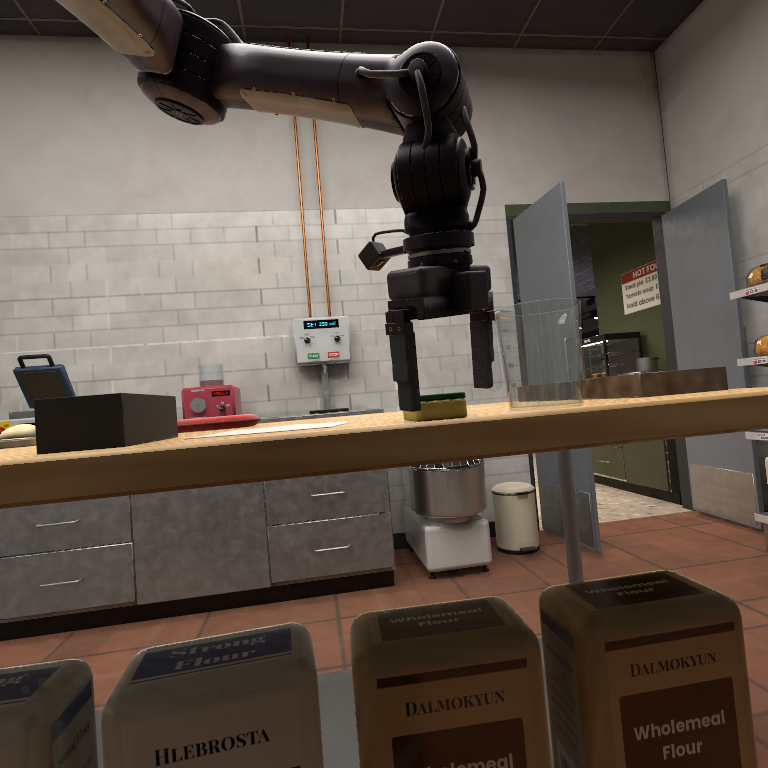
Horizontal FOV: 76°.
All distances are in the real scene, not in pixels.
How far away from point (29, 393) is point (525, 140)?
3.434 metres

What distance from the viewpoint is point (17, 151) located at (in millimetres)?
2906

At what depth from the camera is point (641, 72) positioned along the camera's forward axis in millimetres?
3542

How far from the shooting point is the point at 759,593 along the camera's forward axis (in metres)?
2.063

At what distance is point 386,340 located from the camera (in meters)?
3.170

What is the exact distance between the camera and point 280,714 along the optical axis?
0.612 meters

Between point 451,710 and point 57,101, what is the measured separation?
3.747 meters

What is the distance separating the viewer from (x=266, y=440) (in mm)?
551

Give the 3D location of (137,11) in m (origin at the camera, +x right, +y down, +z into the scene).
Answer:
(-0.216, -0.327, 0.431)

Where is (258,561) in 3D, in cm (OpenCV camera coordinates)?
(-59.3, 83.8, 232.3)

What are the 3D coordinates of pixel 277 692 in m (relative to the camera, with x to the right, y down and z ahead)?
(-0.133, 0.385, 0.614)

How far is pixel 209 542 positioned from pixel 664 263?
346.4 centimetres

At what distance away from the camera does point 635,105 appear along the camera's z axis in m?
3.521

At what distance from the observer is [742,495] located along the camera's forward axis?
2942 millimetres

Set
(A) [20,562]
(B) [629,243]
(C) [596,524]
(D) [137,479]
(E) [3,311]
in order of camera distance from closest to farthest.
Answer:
(D) [137,479] → (A) [20,562] → (C) [596,524] → (E) [3,311] → (B) [629,243]

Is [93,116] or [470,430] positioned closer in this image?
[470,430]

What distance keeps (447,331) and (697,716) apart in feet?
8.766

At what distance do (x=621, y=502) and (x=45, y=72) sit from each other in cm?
486.8

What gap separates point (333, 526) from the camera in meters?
2.382

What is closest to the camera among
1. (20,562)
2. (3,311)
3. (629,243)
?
(20,562)

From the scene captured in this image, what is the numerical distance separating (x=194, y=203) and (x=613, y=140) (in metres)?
2.895

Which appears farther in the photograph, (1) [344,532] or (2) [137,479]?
(1) [344,532]
